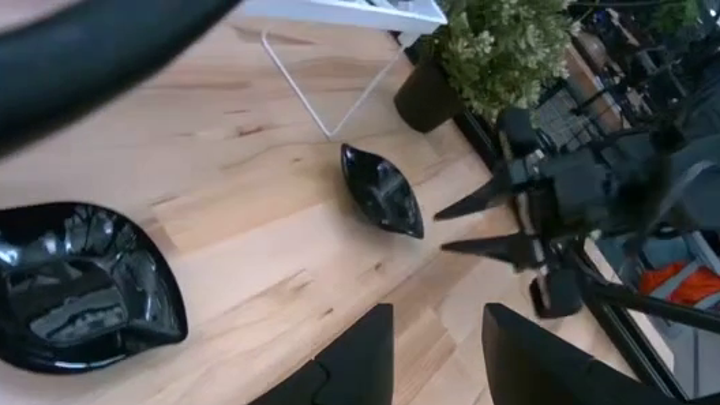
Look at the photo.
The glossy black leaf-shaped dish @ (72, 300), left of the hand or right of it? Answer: left
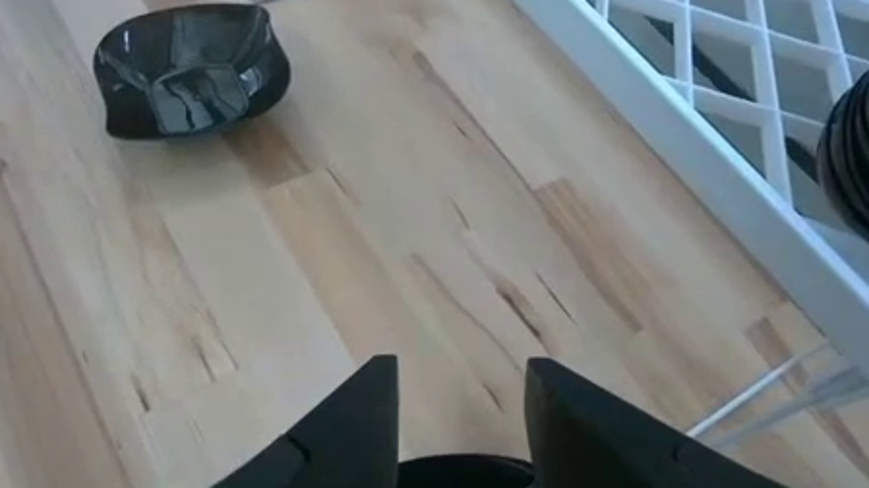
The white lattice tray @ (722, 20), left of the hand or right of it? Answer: right
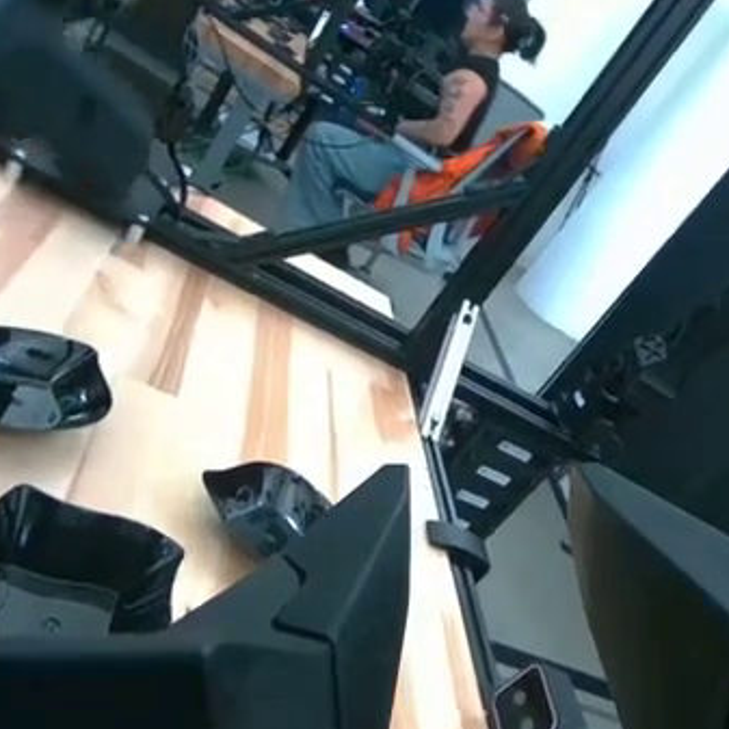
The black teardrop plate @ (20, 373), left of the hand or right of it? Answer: left
